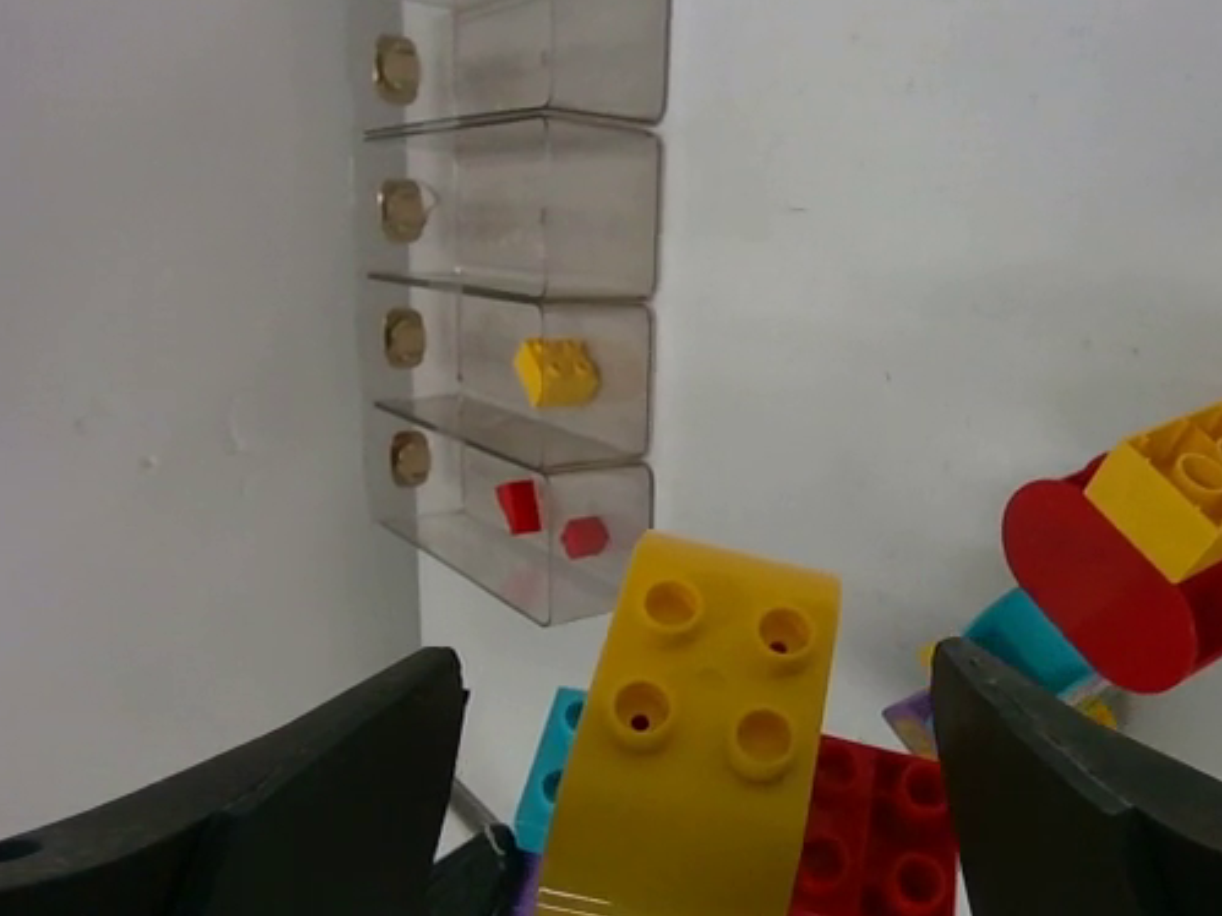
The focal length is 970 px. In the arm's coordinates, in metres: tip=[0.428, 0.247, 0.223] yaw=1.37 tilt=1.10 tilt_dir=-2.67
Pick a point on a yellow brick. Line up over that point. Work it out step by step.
Yellow brick: at (691, 750)
Going straight down, the gripper lands at: (1135, 573)
Gap right in the image: about 0.019 m, ignoring height (the point only appears left of the landing spot because of the viewpoint)
Gap up in the image: about -0.006 m
Image right, in the arm's axes = (cos(yaw), sin(yaw)) = (cos(1.37), sin(1.37)) = (0.199, 0.980)
Image up, in the arm's axes = (-sin(yaw), cos(yaw)) = (-0.980, 0.199)
Move = gap right * image right + gap up * image up = 0.019 * (0.199, 0.980) + (-0.006) * (-0.980, 0.199) = (0.010, 0.017) m
Goal = tip + move = (0.428, 0.247) + (0.010, 0.017) = (0.438, 0.264) m
Distance to move = sqrt(0.010^2 + 0.017^2) = 0.01972 m
Lined up to begin with (within 0.02 m)? 0.01972 < 0.02, so yes
